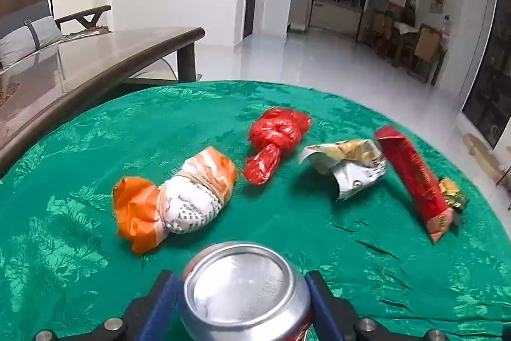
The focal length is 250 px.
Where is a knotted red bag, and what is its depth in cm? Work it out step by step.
Location: (275, 140)
Edges: (250, 126), (286, 154)
Span in pixels = sqrt((286 - 250)^2 + (154 - 126)^2) = 46 px
True span: about 4.4 cm
Depth = focal length * true span / span in pixels = 250 * 4.4 / 46 = 23.9 cm
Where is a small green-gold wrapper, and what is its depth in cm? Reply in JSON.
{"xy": [452, 193], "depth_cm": 21.7}
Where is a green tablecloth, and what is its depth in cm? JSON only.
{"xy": [38, 251], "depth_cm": 15.3}
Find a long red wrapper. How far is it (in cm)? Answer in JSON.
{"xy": [417, 181], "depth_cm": 19.9}
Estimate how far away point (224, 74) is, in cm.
158.8
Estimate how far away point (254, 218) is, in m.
0.20
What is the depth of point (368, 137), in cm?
29.8
